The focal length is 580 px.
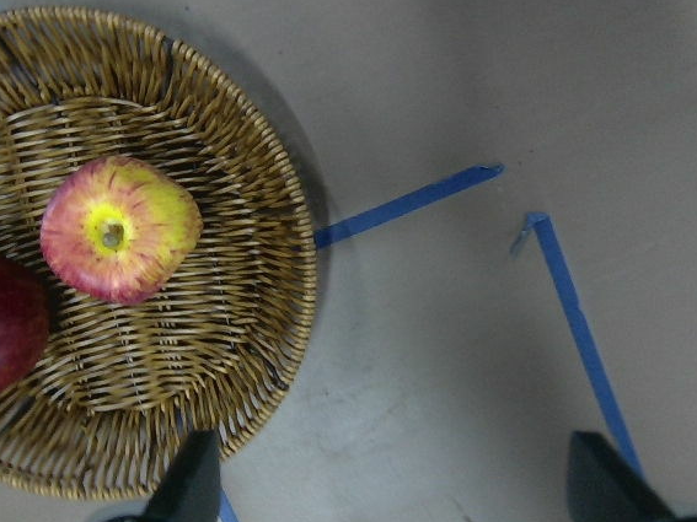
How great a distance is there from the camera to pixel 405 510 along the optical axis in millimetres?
366

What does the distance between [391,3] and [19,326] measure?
258 mm

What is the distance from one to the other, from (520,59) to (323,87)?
4.24 inches

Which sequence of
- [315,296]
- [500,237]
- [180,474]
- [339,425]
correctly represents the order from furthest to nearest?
[339,425], [500,237], [315,296], [180,474]

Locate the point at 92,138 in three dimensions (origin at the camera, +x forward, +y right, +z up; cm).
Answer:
(31.8, -14.3, 6.9)

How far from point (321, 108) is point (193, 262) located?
115mm

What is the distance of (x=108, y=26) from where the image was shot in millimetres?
289

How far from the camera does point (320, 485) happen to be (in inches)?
14.34

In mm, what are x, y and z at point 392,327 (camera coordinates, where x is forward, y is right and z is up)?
(343, 26, -40)

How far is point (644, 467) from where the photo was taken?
363 millimetres

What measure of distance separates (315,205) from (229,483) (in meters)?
0.186

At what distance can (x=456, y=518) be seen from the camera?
1.202 ft

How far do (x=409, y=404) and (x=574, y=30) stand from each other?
232 millimetres

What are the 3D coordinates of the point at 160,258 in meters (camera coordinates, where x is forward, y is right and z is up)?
(0.283, -0.093, 0.001)

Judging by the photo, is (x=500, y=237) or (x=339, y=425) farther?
(x=339, y=425)

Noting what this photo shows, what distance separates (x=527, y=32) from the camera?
1.012 feet

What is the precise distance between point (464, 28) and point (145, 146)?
186mm

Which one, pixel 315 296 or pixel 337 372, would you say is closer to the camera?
pixel 315 296

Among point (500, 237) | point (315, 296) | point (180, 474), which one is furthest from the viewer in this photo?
point (500, 237)

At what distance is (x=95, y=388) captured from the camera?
33.8cm

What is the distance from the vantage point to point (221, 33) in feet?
1.023

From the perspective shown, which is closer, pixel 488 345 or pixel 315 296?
pixel 315 296

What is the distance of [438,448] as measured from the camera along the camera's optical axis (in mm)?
358
